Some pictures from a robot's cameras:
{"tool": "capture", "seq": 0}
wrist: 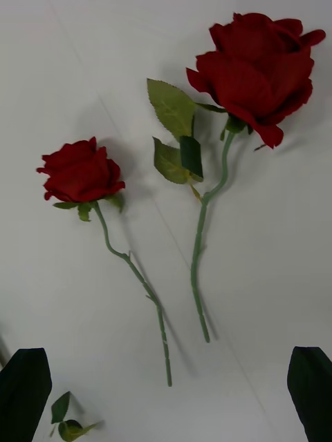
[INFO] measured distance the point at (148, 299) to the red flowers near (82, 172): 7.0 inches.
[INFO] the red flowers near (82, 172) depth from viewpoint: 10.4 inches.
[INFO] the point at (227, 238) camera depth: 10.8 inches.
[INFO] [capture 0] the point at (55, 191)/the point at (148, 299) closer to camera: The point at (55, 191).
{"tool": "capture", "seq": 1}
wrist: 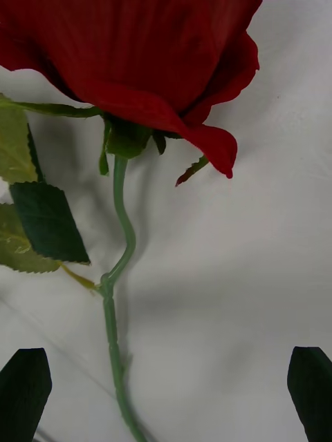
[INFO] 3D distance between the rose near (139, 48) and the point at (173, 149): 2.5 inches.
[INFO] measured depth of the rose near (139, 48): 2.5 inches.
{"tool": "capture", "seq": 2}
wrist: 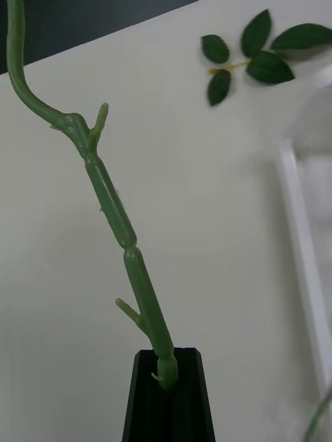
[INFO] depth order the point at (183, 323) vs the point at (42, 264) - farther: The point at (42, 264).
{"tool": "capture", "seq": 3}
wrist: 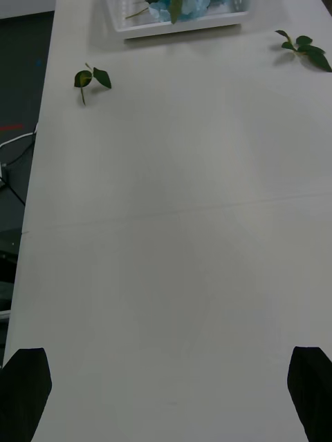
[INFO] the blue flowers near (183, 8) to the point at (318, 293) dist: 27.6 inches.
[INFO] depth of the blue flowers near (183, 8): 25.8 inches.
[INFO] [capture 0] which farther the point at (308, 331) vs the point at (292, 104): The point at (308, 331).
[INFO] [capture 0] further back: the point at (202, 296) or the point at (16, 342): The point at (16, 342).
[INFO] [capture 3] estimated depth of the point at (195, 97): 23.3 inches.
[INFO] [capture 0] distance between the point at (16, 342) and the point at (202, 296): 17.1 inches.
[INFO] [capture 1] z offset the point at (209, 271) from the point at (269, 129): 0.8 inches.
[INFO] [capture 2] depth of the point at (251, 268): 13.0 inches.
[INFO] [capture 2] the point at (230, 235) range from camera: 13.4 inches.
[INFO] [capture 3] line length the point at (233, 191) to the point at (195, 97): 9.8 inches.
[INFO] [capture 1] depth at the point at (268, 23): 4.3 inches.
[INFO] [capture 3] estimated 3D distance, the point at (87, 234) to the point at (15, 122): 63.2 inches.
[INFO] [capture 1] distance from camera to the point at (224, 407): 6.6 inches.
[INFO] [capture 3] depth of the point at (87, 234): 18.8 inches.
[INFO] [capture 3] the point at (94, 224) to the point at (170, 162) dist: 7.3 inches.
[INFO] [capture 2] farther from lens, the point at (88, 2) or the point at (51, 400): The point at (88, 2).
